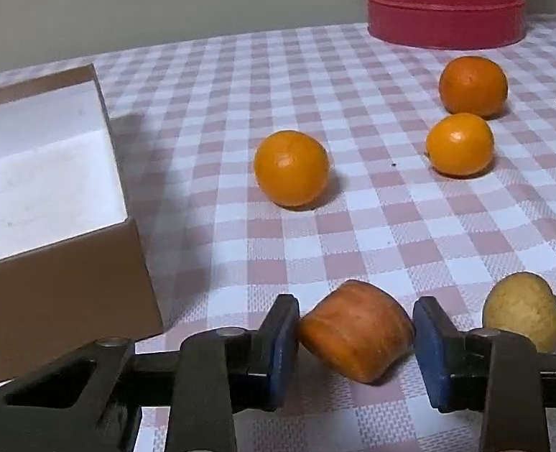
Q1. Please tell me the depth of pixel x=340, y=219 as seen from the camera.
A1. 0.231 m

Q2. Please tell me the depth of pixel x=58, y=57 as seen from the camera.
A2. 0.571 m

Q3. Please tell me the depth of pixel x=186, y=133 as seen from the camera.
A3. 0.329 m

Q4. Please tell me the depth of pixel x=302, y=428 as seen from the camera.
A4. 0.145 m

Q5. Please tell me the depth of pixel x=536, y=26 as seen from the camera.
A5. 0.474 m

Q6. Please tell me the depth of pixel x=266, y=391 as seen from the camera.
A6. 0.107 m

